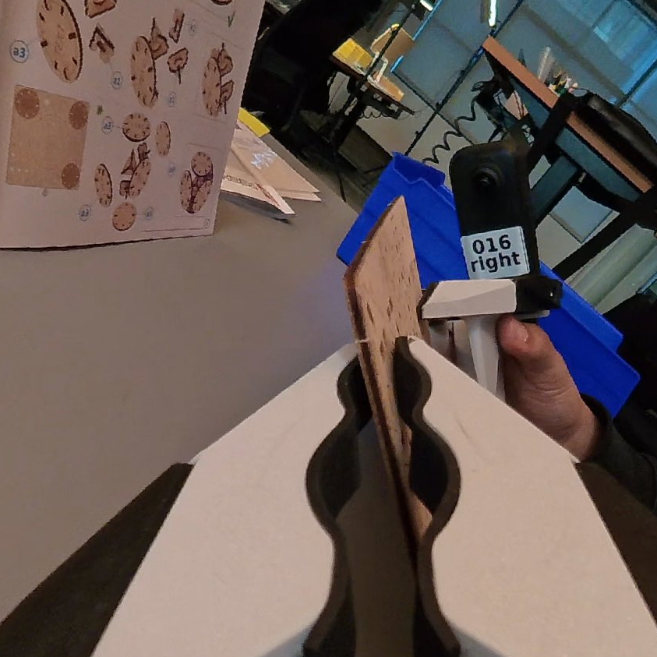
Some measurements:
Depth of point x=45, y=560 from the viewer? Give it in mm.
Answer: 175 mm.
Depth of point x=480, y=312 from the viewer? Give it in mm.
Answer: 271 mm.
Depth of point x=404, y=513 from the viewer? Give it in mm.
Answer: 131 mm.
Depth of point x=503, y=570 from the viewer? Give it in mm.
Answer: 73 mm.
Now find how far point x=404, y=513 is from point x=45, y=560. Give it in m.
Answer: 0.106 m.
